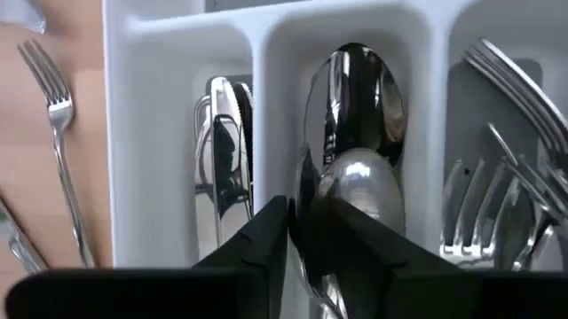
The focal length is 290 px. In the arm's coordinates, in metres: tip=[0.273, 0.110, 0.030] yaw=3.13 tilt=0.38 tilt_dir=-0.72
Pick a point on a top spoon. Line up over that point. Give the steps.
Top spoon: pixel (360, 185)
Where the gripper would land: (311, 207)
Error right in the picture ≈ 0.018 m
Error up in the picture ≈ 0.010 m
Picture right, in the arm's axes = (cos(yaw), sin(yaw)) = (cos(3.13), sin(3.13)) = (-1.000, 0.012)
Picture up, in the arm's axes = (-sin(yaw), cos(yaw)) = (-0.012, -1.000)
Move = error right × picture right + error up × picture up = 0.018 × (-1.000, 0.012) + 0.010 × (-0.012, -1.000) = (-0.018, -0.010) m
New position = tip + move = (0.273, 0.110) + (-0.018, -0.010) = (0.255, 0.100) m
Distance to move = √((-0.018)² + (-0.010)²) = 0.021 m
Lined up to begin with (within 0.02 m)? 0.021 ≥ 0.02, so no
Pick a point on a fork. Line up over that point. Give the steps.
Fork: pixel (58, 133)
Where the gripper would land: (311, 207)
Error right in the picture ≈ -0.174 m
Error up in the picture ≈ 0.026 m
Picture right, in the arm's axes = (cos(yaw), sin(yaw)) = (cos(3.13), sin(3.13)) = (-1.000, 0.012)
Picture up, in the arm's axes = (-sin(yaw), cos(yaw)) = (-0.012, -1.000)
Move = error right × picture right + error up × picture up = -0.174 × (-1.000, 0.012) + 0.026 × (-0.012, -1.000) = (0.174, -0.028) m
New position = tip + move = (0.273, 0.110) + (0.174, -0.028) = (0.447, 0.082) m
Distance to move = √(0.174² + (-0.028)²) = 0.176 m
Lined up to begin with (within 0.02 m)? 0.176 ≥ 0.02, so no
